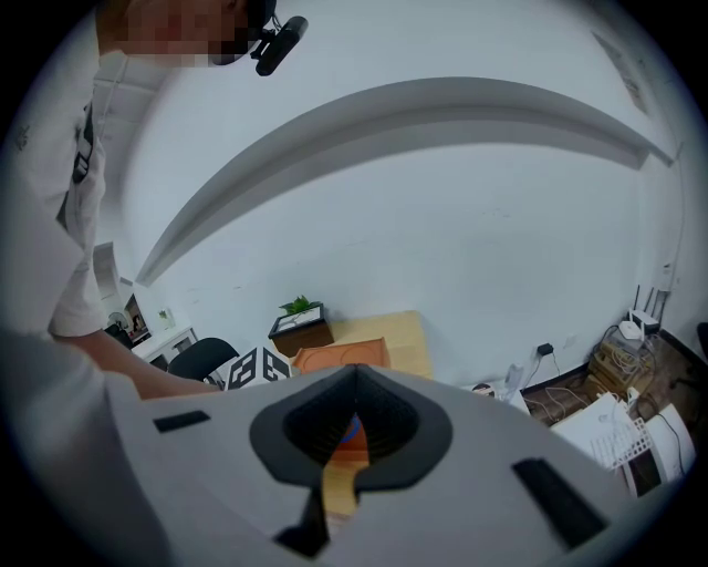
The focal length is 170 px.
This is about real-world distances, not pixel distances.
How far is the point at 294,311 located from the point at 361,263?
0.354 metres

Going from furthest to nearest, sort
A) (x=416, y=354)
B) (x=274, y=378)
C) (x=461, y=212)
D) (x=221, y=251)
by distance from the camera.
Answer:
1. (x=221, y=251)
2. (x=461, y=212)
3. (x=416, y=354)
4. (x=274, y=378)

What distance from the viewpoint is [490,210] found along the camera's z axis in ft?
1.534

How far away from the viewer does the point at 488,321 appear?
58.8 cm

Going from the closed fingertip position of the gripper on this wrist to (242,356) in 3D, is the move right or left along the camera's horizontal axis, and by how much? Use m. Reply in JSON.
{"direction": "left", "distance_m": 0.146}

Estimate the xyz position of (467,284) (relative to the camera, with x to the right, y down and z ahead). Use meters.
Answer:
(0.428, 0.004, 0.568)

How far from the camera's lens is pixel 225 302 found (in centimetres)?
93.5

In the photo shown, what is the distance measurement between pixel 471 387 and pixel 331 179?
1.152 m

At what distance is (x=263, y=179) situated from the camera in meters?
0.619

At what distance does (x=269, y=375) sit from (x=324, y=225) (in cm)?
56.9

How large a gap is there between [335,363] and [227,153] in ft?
2.747

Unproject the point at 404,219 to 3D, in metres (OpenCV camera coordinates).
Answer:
(0.173, -0.222, 0.554)

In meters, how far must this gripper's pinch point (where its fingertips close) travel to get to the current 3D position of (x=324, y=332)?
0.484

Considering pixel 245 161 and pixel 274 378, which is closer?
pixel 274 378

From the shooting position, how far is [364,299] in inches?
27.07

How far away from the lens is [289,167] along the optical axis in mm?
579

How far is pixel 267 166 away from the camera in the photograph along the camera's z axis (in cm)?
59.5

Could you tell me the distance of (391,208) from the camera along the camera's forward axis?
552 mm

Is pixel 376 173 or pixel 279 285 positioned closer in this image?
pixel 376 173

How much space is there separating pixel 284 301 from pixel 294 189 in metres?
0.519

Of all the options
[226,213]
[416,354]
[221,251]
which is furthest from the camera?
[221,251]

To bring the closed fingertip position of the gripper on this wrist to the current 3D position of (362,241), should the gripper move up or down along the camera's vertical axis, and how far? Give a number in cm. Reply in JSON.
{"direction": "up", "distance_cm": 20.7}

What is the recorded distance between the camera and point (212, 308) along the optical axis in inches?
39.36

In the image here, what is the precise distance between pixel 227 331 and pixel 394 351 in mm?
1216

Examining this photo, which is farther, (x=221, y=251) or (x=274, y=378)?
(x=221, y=251)

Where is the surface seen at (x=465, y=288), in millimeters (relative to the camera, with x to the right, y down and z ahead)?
(423, 21, 575)

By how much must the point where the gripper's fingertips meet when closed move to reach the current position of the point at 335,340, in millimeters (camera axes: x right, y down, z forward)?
(-66, 165, 502)
